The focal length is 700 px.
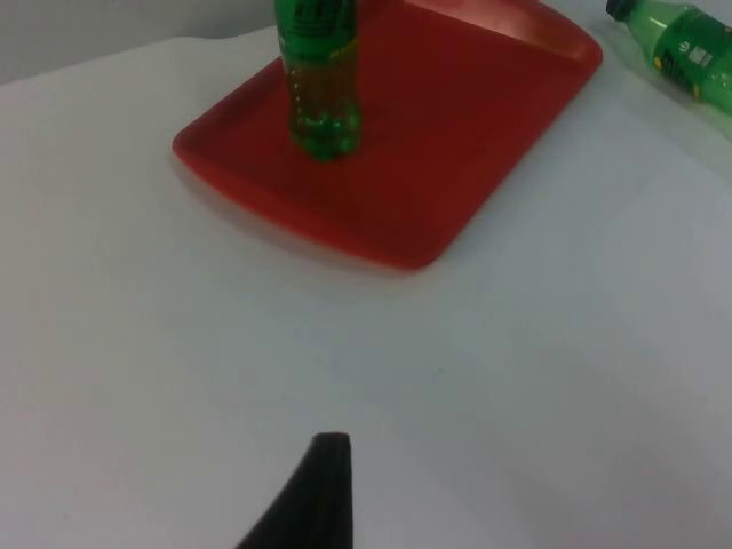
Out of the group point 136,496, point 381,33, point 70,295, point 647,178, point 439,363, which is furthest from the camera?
point 381,33

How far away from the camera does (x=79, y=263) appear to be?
52.5cm

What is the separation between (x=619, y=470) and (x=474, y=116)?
13.54 inches

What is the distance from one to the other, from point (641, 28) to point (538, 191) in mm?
230

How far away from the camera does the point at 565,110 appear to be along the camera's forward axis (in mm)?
646

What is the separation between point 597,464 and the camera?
421 mm

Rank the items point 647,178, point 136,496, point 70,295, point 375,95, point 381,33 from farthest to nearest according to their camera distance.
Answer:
point 381,33
point 375,95
point 647,178
point 70,295
point 136,496

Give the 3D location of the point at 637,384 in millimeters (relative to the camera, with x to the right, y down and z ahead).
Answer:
(173, 63, 457)

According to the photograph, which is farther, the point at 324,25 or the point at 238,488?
the point at 324,25

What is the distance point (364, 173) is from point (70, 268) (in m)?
0.240

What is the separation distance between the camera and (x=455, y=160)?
0.594 m

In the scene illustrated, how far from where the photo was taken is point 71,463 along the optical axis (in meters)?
0.423

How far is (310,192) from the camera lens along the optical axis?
569 millimetres

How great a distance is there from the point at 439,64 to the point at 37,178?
0.380m

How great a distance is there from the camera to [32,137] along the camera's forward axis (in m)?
0.622

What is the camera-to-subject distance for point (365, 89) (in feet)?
2.168

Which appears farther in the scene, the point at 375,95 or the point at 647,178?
the point at 375,95

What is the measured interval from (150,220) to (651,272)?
383mm

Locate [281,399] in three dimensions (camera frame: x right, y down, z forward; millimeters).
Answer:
(-57, 72, 450)

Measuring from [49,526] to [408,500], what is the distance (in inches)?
8.00

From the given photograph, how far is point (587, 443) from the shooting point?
0.431 m

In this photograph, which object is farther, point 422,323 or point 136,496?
point 422,323

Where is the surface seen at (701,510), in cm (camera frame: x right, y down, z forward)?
(18.9, 12.8, 40.4)
